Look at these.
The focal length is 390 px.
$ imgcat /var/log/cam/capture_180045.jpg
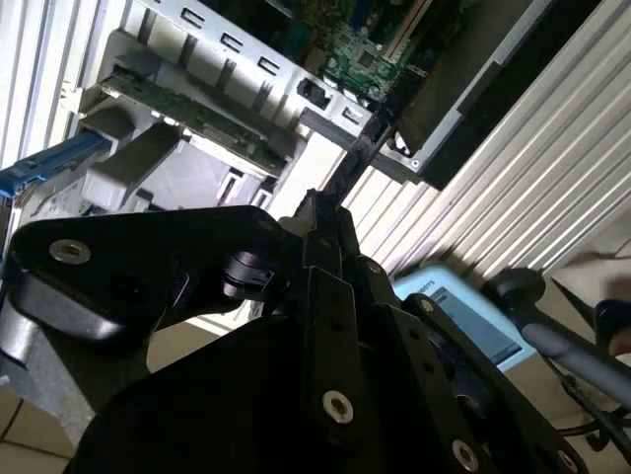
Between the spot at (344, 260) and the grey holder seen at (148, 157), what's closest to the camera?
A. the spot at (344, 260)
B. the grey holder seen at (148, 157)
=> A.
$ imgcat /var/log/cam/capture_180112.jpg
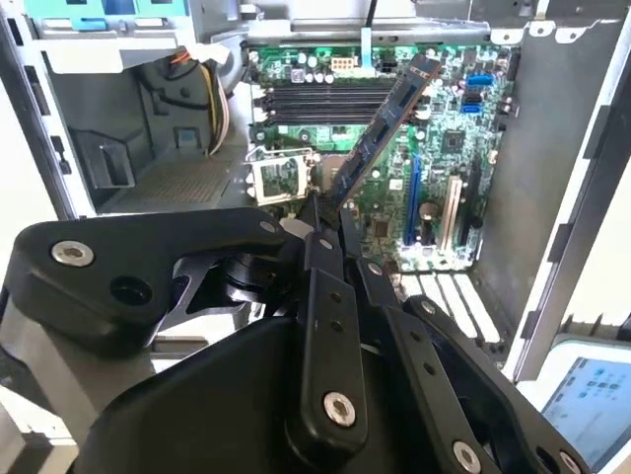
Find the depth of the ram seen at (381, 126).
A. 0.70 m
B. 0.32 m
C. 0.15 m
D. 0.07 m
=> C.
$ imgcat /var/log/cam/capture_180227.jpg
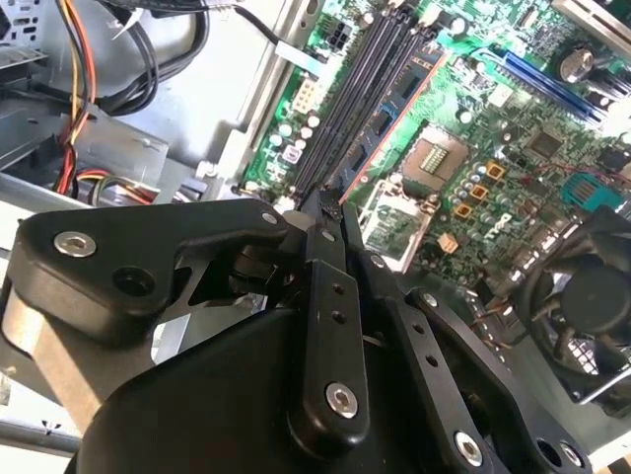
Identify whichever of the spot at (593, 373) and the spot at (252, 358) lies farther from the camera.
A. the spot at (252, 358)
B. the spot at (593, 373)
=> B.
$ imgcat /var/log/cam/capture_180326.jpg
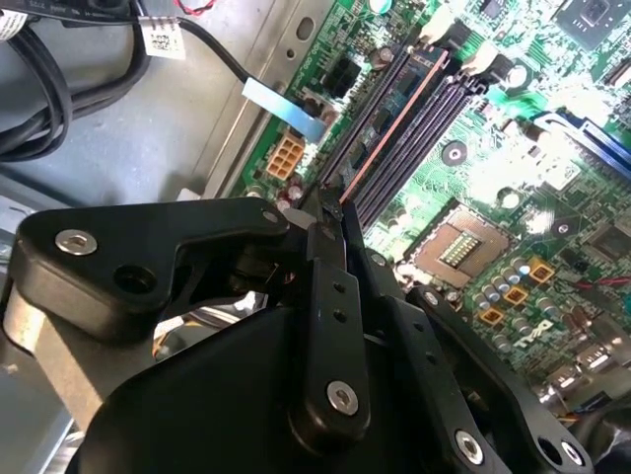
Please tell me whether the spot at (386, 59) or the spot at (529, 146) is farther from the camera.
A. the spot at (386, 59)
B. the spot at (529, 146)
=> B.
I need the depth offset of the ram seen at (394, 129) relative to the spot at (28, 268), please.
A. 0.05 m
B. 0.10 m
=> B.
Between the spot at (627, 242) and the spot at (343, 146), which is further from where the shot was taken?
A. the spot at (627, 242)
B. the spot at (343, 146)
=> A.
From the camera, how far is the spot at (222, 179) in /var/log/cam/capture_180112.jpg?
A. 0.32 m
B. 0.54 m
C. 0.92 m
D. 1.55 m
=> A.
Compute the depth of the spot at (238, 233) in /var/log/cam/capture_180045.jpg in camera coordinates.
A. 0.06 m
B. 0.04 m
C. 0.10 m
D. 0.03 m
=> C.
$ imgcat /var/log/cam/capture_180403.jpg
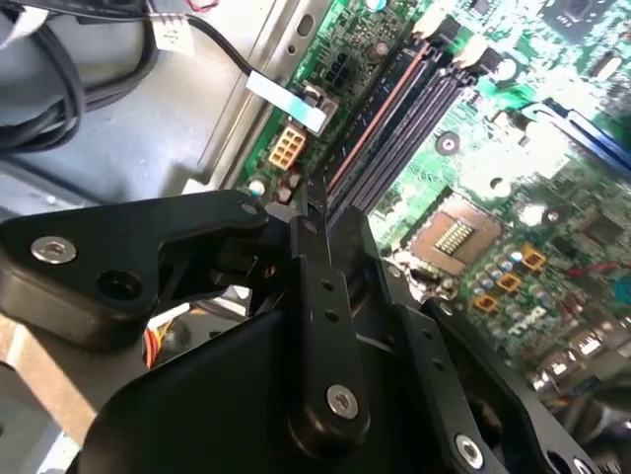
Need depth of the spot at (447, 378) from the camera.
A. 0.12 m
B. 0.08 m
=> B.
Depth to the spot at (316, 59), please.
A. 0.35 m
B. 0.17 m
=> B.
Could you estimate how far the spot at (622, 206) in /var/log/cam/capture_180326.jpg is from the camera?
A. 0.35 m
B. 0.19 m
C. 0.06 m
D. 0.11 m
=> B.
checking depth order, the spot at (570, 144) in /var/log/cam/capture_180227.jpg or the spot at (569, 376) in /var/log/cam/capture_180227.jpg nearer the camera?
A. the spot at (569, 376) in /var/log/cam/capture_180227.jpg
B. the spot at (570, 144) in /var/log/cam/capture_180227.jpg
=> A.
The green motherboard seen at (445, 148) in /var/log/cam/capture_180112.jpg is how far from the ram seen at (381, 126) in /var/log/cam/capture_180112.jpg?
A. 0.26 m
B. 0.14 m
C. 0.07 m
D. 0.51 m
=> A.
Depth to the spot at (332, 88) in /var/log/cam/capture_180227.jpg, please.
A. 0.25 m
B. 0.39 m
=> A.
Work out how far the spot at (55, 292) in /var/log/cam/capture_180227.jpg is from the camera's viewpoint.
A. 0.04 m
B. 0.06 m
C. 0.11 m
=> B.
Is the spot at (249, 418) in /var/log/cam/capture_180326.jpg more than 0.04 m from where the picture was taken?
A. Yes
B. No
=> A.
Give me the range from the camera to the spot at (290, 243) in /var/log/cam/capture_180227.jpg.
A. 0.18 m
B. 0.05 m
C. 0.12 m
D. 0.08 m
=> C.
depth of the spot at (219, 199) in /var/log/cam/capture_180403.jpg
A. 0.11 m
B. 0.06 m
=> A.
